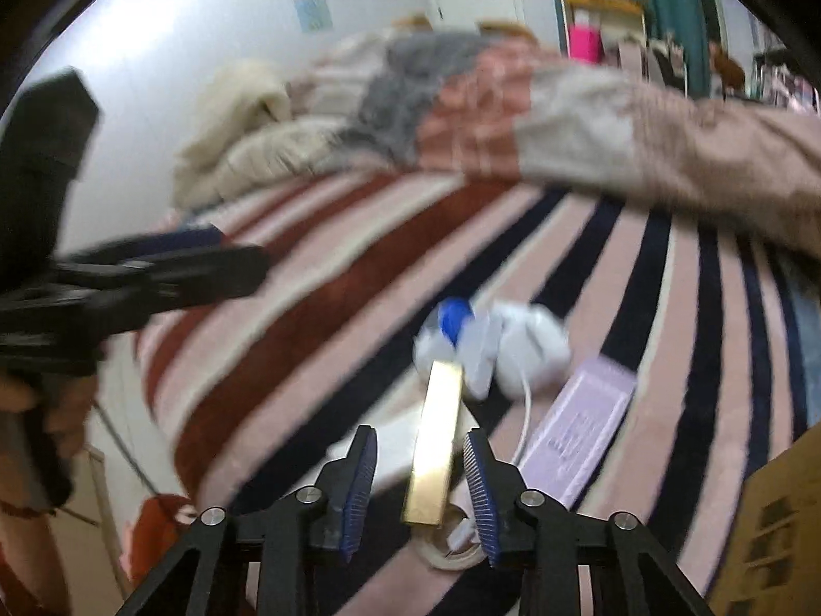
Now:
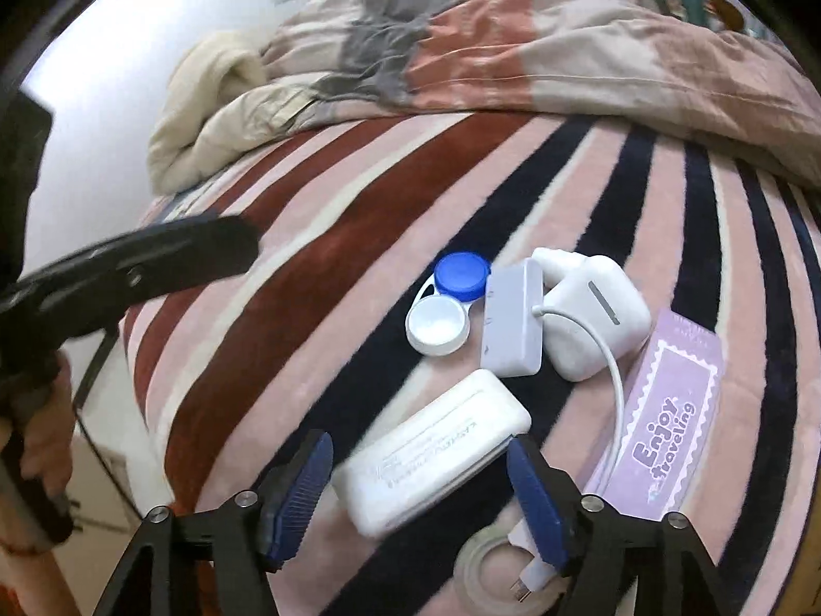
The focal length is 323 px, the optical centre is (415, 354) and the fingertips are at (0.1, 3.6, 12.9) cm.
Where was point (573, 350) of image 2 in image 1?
[513, 377]
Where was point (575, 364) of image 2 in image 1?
[513, 387]
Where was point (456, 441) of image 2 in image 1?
[422, 436]
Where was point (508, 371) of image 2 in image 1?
[463, 389]
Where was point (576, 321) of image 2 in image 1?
[515, 357]
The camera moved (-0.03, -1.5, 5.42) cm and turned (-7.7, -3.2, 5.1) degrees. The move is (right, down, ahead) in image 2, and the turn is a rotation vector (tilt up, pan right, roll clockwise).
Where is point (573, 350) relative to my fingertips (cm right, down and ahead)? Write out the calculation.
Match in image 1: (513, 377)
Lens distortion: too large to triangulate
Depth by eye ≈ 12.4 cm
Right of the camera ≈ 6.6 cm
Down from the camera ≈ -0.2 cm
From the fingertips = (right, down, depth) − fingertips = (6.6, -0.2, 12.4) − (0.1, 3.6, 12.9) = (6.5, -3.8, -0.5) cm
Would the fingertips close on that exact spot? no
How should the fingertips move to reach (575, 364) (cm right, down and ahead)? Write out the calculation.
Match in image 1: (513, 387)
Lens distortion: too large to triangulate
Depth by eye ≈ 12.5 cm
Right of the camera ≈ 6.8 cm
Down from the camera ≈ 0.4 cm
From the fingertips = (right, down, depth) − fingertips = (6.8, 0.4, 12.5) − (0.1, 3.6, 12.9) = (6.7, -3.2, -0.4) cm
Would the fingertips close on that exact spot? no
